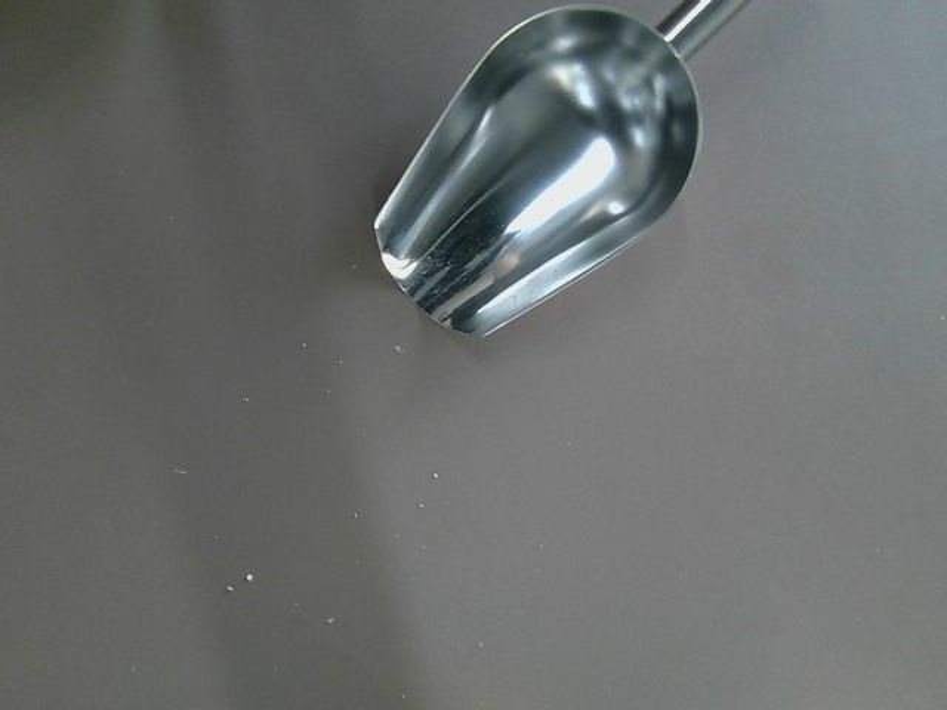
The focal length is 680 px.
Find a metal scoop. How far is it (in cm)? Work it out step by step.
Position in the image: (548, 164)
Edges: (470, 76), (663, 212)
Size in the image = √((663 - 470)² + (212 - 76)²) = 236 px
Physical size ≈ 9.6 cm
Depth = focal length · physical size / size in the image = 680 · 9.6 / 236 = 27.7 cm
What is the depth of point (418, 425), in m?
0.321
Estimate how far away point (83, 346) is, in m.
0.316
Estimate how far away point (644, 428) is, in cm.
32.2
